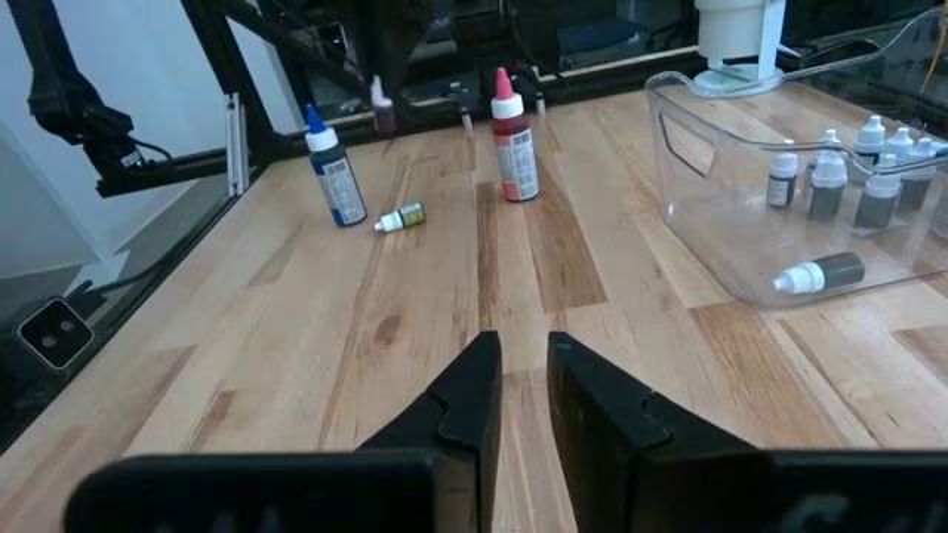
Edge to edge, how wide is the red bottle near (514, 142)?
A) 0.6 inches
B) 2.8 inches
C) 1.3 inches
C)
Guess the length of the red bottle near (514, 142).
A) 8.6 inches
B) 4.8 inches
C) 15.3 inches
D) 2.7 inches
B)
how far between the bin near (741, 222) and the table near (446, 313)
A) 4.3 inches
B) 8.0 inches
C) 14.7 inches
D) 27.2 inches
B)
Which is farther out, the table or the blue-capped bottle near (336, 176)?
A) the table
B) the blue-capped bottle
B)
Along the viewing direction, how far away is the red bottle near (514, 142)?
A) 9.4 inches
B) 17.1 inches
B)
